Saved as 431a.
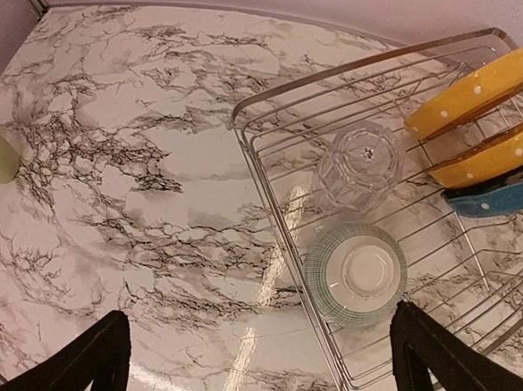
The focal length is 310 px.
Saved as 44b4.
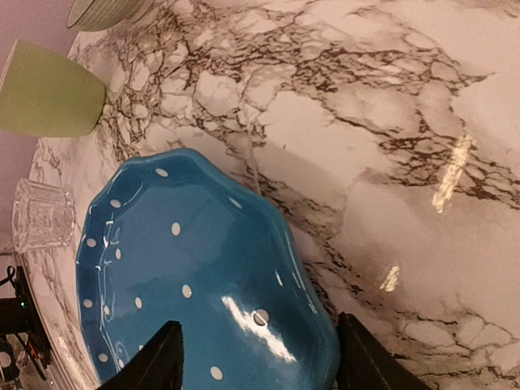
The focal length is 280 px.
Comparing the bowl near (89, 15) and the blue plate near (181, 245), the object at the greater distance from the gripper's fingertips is the bowl.
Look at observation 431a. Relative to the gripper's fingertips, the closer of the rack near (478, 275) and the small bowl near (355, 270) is the small bowl.
